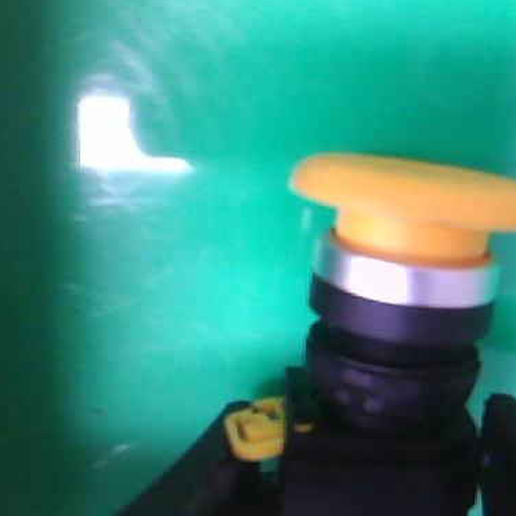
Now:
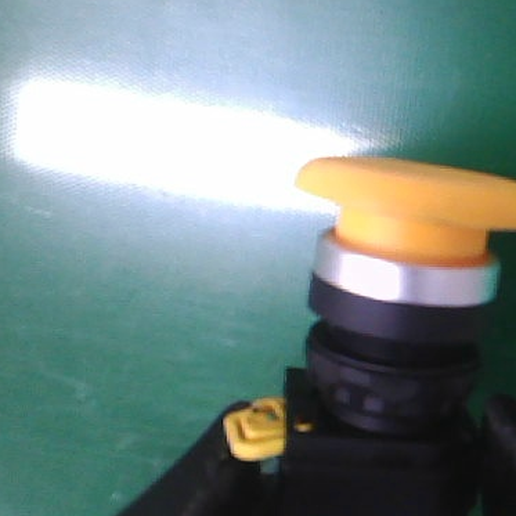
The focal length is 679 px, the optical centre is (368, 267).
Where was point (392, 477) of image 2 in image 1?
moved
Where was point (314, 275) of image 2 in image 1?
moved
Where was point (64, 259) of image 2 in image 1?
out of view
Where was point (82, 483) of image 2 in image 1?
out of view
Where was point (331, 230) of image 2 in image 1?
moved
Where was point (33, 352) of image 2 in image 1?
out of view
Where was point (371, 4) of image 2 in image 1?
out of view
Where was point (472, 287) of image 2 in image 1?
moved
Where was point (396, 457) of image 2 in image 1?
moved
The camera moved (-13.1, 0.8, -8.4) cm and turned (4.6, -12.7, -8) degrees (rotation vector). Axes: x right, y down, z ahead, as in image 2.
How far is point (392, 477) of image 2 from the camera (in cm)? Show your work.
Match in image 1: it moved, so can't triangulate
Depth ≈ 9.5 cm
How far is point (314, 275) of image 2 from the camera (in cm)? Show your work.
Match in image 1: it moved, so can't triangulate
Depth ≈ 10.1 cm
